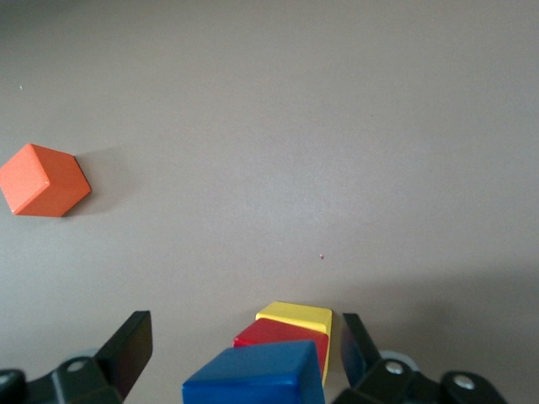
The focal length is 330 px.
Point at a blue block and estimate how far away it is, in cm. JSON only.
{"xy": [264, 374], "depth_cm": 12.4}
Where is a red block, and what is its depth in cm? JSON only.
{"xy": [264, 332], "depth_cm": 19.0}
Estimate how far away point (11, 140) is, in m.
0.378
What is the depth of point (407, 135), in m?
0.260
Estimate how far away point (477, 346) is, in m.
0.232
